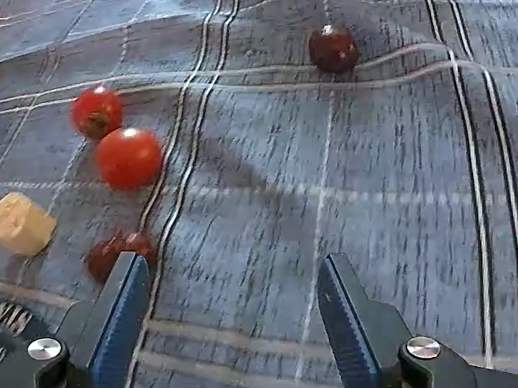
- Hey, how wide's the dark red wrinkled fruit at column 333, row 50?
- Looks like 2.7 cm.
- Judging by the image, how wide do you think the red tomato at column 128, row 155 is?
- About 3.4 cm.
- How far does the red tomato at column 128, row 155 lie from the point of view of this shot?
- I'd estimate 22.0 cm.
